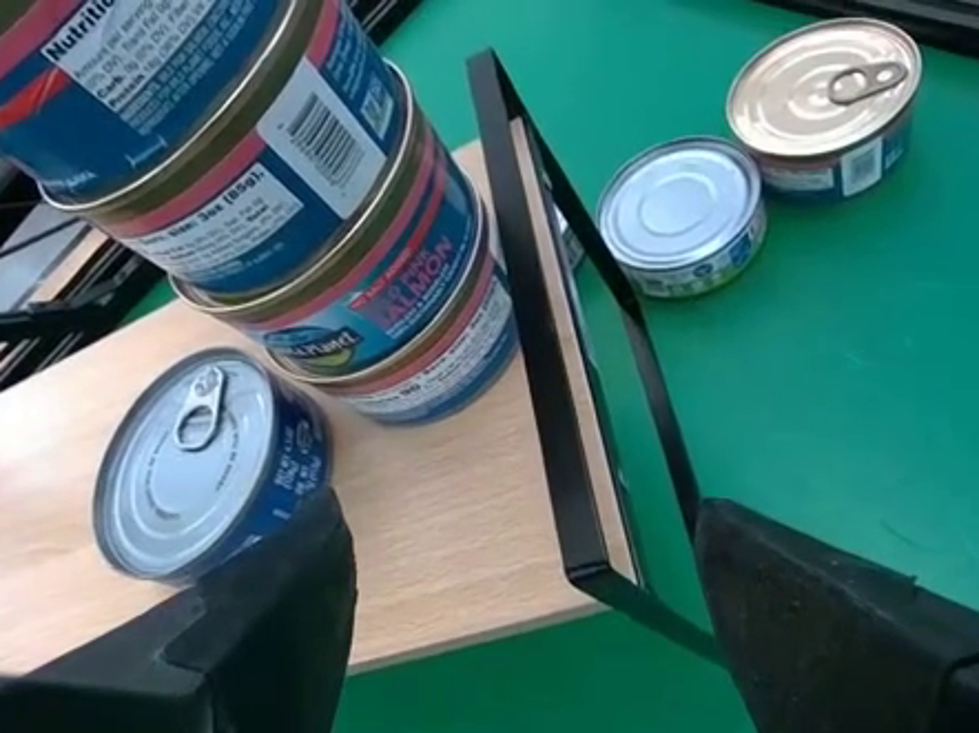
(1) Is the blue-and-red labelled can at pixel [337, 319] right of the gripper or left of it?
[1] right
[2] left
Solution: 2
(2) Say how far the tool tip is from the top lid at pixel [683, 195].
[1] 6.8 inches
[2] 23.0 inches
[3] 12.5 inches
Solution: 3
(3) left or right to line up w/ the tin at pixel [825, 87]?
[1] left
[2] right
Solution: 2
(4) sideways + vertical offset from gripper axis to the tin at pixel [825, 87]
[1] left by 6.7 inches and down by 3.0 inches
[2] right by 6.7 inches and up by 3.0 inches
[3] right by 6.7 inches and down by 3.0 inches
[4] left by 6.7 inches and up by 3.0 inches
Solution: 2
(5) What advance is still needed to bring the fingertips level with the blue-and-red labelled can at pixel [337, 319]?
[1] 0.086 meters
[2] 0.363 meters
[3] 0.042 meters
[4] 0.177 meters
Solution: 1
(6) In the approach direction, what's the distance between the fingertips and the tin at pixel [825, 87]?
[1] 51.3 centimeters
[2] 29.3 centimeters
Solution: 2
